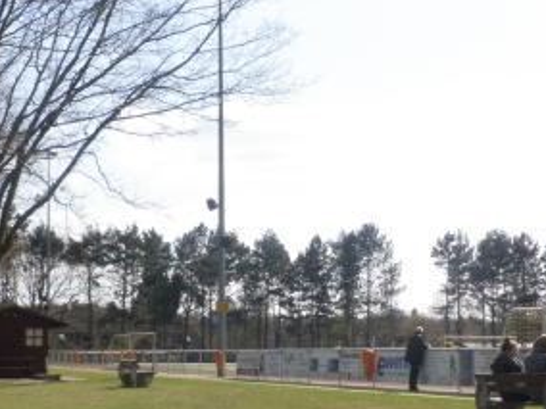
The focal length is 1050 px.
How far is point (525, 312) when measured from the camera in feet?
92.7

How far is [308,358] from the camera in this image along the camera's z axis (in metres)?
36.1

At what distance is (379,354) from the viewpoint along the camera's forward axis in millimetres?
31638

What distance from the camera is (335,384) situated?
31480 mm

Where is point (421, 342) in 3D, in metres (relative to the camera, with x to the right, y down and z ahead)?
(3.73, 3.47, 26.45)

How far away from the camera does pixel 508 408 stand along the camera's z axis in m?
14.8

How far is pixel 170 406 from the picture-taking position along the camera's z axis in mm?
22952

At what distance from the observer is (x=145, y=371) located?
3395 cm

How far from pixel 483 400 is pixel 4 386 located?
25752mm

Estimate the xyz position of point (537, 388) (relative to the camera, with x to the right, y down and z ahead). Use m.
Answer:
(3.54, 2.48, 14.21)

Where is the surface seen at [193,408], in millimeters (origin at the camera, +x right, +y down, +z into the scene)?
(-1686, 4313, 22049)

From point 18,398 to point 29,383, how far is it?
1109cm

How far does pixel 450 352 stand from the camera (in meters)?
27.4

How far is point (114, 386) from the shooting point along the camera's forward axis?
33.3 metres
